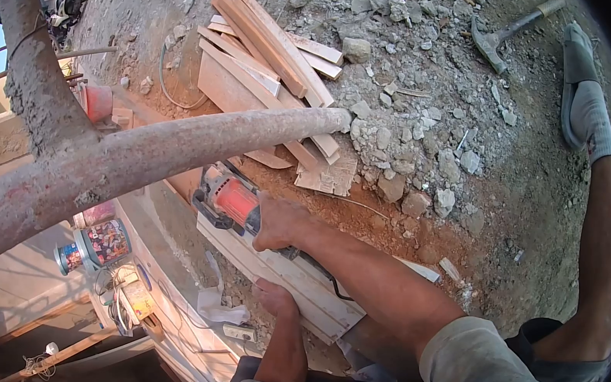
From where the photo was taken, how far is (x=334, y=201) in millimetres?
516

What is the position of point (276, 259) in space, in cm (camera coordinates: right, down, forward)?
(-6.2, 14.8, 50.0)

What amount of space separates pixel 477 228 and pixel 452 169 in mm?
126

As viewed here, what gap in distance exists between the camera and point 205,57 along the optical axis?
0.601 m

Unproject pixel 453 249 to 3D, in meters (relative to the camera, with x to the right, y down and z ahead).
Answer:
(0.303, 0.112, 0.404)

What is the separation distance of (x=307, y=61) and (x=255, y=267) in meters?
0.474

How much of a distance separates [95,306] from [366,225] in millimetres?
2416

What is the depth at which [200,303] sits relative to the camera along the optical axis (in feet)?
2.628

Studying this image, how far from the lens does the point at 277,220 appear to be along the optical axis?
0.342 meters

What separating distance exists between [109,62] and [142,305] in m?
1.889

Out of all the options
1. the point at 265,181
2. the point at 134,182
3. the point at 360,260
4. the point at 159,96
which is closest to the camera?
the point at 134,182

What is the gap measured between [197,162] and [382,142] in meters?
0.322

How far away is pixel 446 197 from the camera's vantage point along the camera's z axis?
0.369m

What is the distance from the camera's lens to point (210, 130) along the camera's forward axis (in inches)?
6.55

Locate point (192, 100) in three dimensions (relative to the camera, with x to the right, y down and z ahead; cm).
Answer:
(-39.6, -33.2, 74.1)

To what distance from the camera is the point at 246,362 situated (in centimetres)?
37.4

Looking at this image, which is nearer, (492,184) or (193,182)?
(492,184)

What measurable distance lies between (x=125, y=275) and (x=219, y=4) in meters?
1.872

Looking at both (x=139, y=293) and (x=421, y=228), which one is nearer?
(x=421, y=228)

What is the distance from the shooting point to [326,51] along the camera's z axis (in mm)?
401

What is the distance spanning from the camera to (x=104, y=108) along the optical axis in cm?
96.8

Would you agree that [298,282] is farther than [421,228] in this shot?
Yes

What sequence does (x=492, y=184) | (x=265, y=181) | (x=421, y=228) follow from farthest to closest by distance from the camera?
(x=265, y=181) > (x=421, y=228) > (x=492, y=184)
